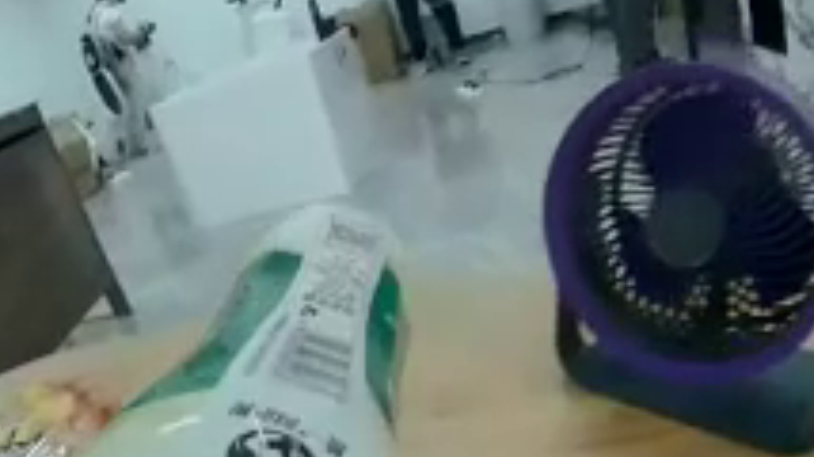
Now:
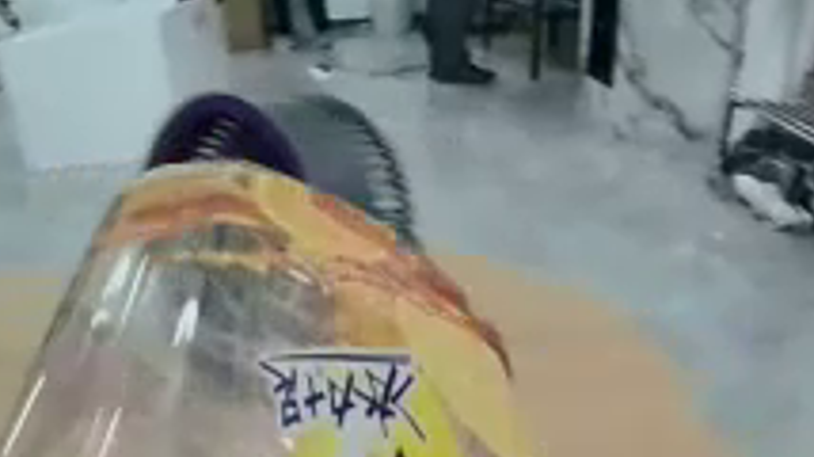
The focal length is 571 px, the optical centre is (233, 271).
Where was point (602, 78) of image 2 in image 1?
[774, 46]
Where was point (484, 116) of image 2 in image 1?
hidden
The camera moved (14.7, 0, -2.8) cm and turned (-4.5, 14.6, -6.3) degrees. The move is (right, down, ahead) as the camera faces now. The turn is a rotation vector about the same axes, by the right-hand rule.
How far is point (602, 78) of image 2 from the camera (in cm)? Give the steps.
Same point in image 1: (774, 46)
Lens distortion: too large to triangulate
Depth by eye ≈ 190.5 cm
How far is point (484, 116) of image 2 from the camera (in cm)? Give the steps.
Same point in image 1: hidden, so can't triangulate
Depth by eye ≈ 225.2 cm
